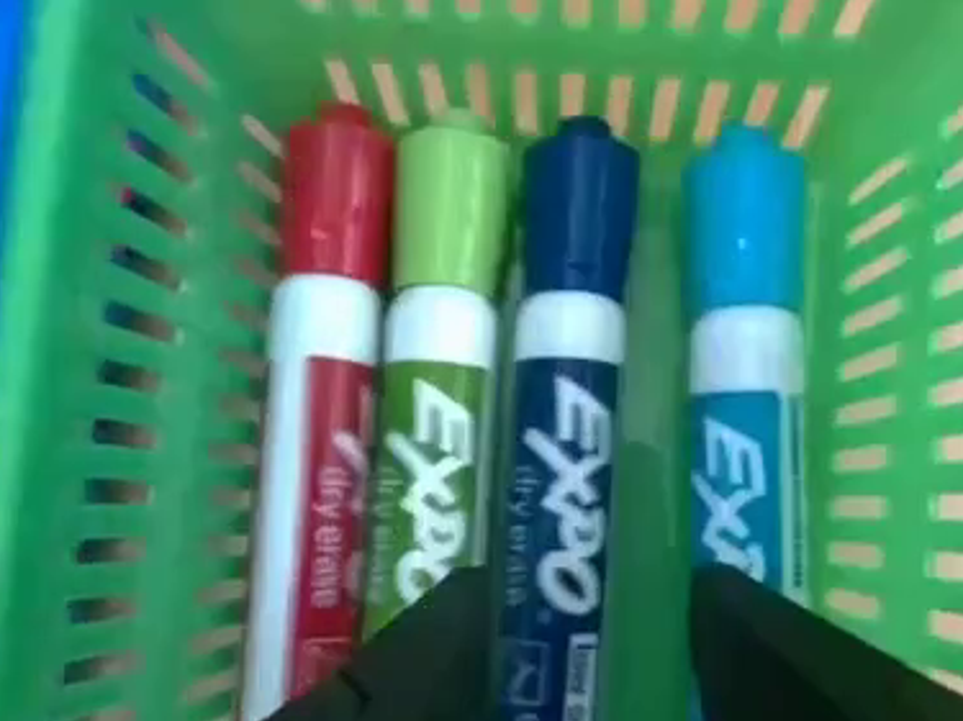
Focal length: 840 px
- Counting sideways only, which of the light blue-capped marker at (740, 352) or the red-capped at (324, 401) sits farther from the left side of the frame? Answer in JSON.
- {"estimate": "the light blue-capped marker"}
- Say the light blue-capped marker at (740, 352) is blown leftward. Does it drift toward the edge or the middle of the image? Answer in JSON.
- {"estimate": "the middle"}
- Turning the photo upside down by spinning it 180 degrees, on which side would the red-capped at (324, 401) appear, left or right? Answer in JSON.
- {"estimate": "right"}
